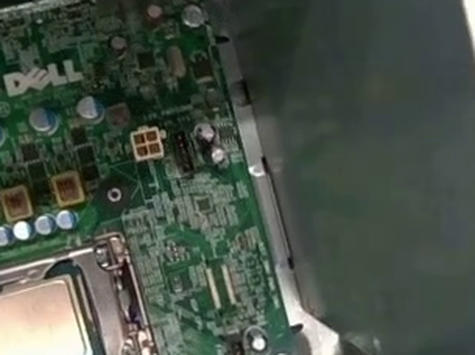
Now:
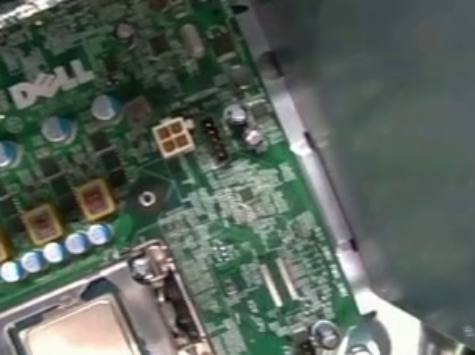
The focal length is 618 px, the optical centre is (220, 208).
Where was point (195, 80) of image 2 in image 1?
[173, 96]
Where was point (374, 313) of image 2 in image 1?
[300, 326]
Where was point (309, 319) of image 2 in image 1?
[242, 324]
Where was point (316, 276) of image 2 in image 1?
[255, 286]
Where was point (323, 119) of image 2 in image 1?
[280, 147]
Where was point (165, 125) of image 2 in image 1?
[142, 132]
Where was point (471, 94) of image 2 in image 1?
[400, 148]
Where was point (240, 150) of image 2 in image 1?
[204, 164]
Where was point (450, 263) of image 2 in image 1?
[369, 284]
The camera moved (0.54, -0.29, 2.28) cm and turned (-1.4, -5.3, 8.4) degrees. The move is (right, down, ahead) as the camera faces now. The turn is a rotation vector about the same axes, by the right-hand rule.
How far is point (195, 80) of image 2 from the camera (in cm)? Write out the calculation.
In image 1: (173, 96)
Lens distortion: small
Without the rotation = (173, 96) rotated by (1.4, 5.3, -8.4) degrees = (213, 85)
Shift in x = 213 − 195 = 18 px
Pixels from centre = 213 − 220 = -7 px
Depth = (focal length × move right − pixels from centre × move ahead) ÷ shift = (618 × 0.54 − (-7) × 2.28) ÷ 18 = (333.72 − (-15.96)) ÷ 18 = 349.68 ÷ 18 = 19.4 cm
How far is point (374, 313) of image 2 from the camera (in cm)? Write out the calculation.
In image 1: (300, 326)
Lens distortion: small
Without the rotation = (300, 326) rotated by (1.4, 5.3, -8.4) degrees = (374, 295)
Shift in y = 295 − 313 = -18 px
Pixels from centre = 295 − 208 = 87 px
Depth = (focal length × move down − pixels from centre × move ahead) ÷ shift = (618 × (-0.29) − 87 × 2.28) ÷ (-18) = (-179.22 − 198.36) ÷ (-18) = -377.58 ÷ (-18) = 21.0 cm
